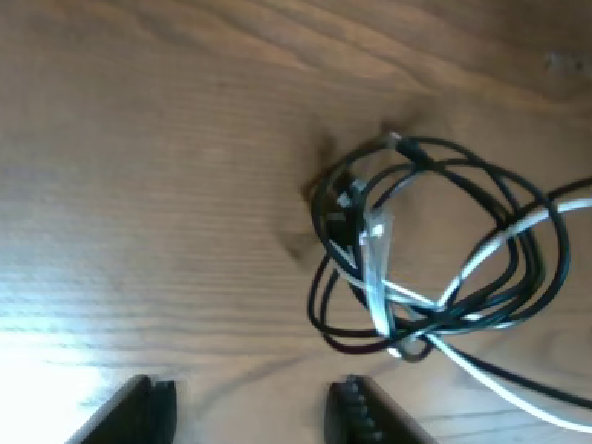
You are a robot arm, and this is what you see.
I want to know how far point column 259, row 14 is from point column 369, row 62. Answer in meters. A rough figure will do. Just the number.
0.08
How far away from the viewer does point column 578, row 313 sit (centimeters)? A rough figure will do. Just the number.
48
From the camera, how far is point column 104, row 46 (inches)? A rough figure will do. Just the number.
9
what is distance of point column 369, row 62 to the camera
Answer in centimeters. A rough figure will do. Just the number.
32
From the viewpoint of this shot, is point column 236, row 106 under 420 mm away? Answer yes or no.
Yes.
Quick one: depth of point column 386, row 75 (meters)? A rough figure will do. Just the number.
0.33
